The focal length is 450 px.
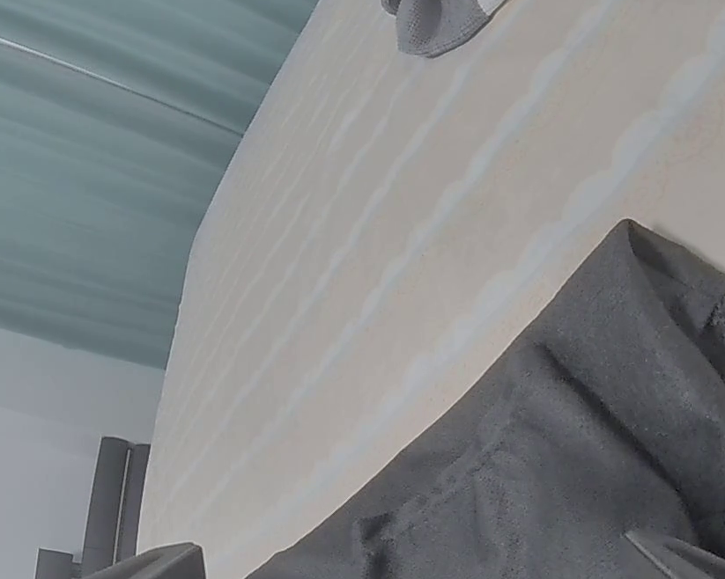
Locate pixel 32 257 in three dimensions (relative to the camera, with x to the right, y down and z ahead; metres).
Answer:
(-1.555, -0.168, 1.894)

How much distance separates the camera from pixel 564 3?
0.695 ft

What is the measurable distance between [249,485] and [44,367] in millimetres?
2426

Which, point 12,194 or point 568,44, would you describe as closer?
point 568,44

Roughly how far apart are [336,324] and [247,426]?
0.189m

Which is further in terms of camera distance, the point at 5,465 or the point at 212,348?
the point at 5,465

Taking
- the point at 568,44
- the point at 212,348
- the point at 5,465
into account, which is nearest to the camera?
the point at 568,44

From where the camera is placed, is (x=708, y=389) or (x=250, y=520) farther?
(x=250, y=520)

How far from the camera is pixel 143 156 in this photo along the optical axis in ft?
5.431

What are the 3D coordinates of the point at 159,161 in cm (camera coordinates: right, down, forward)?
(-79.4, -50.1, 168.3)

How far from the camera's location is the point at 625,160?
0.154 metres

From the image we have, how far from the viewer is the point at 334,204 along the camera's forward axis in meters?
0.406

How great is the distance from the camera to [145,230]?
1908 millimetres

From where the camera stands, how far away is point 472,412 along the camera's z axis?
174mm

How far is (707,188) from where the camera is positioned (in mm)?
122

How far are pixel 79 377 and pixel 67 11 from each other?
182.9 centimetres

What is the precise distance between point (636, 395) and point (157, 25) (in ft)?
5.543

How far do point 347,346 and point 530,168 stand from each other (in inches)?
6.47

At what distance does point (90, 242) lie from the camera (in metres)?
1.910

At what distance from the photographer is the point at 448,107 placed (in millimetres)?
283

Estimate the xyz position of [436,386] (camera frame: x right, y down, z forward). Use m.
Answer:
(0.035, 0.046, 0.210)

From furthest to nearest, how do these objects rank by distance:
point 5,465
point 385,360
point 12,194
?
point 5,465
point 12,194
point 385,360

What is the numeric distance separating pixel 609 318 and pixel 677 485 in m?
0.052
